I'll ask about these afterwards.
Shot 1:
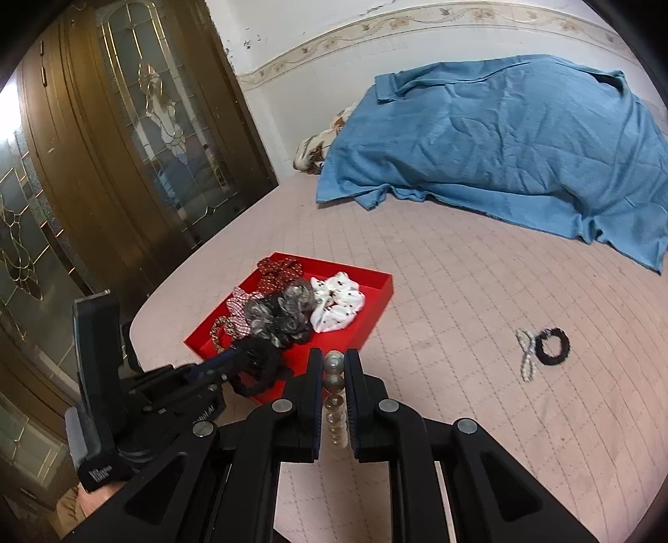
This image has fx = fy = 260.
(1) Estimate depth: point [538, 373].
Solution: Around 21.1 cm
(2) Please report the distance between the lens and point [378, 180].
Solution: Around 61.1 cm
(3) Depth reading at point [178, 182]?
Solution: Around 89.5 cm
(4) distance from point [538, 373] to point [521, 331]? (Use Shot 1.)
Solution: Around 6.4 cm
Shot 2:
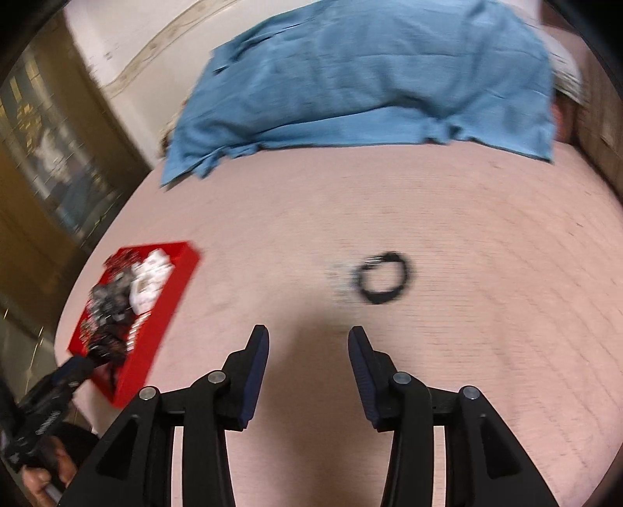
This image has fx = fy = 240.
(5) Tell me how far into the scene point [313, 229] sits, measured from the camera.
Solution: Around 28.7 cm
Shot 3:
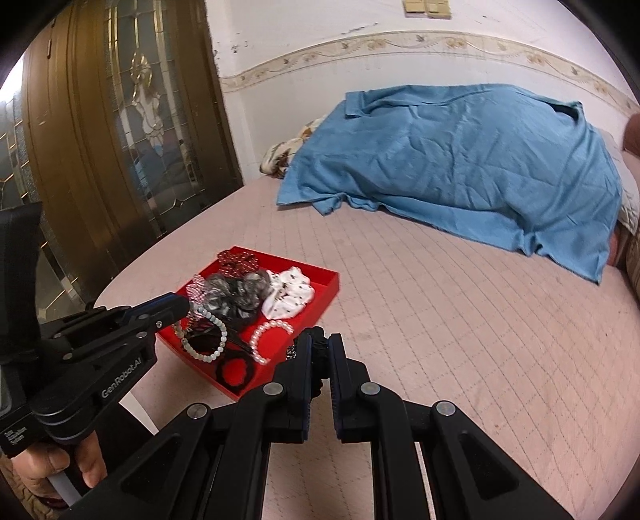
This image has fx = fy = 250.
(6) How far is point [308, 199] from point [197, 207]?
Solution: Around 74.9 cm
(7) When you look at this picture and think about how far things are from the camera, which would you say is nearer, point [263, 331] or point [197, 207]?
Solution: Point [263, 331]
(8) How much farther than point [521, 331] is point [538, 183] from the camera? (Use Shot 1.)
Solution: Around 11.1 cm
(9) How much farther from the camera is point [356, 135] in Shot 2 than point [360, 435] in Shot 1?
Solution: 32.3 cm
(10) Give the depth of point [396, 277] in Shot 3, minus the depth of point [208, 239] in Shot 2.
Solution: 6.2 cm
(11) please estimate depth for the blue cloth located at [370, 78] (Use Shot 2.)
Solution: Around 32.4 cm
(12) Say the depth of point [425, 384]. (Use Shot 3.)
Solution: Around 25.0 cm
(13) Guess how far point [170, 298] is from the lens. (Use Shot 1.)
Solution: Around 55.2 cm
